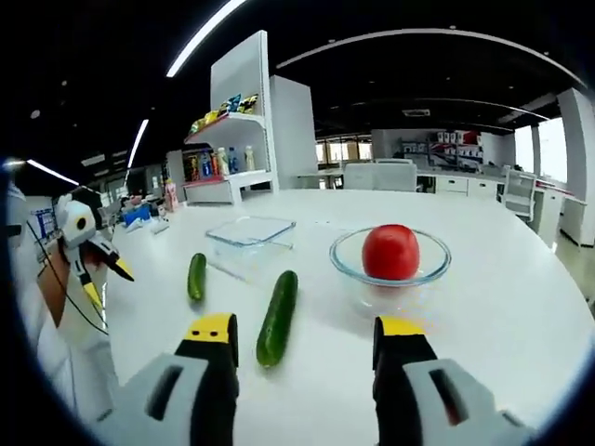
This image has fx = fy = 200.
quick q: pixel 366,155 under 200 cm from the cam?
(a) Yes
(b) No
(b) No

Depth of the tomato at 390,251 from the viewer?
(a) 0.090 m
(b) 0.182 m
(b) 0.182 m

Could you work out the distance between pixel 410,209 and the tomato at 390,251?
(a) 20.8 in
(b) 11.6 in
(a) 20.8 in

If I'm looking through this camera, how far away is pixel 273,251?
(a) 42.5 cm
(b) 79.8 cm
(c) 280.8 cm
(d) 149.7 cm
(a) 42.5 cm

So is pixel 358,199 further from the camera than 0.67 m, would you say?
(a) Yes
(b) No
(a) Yes

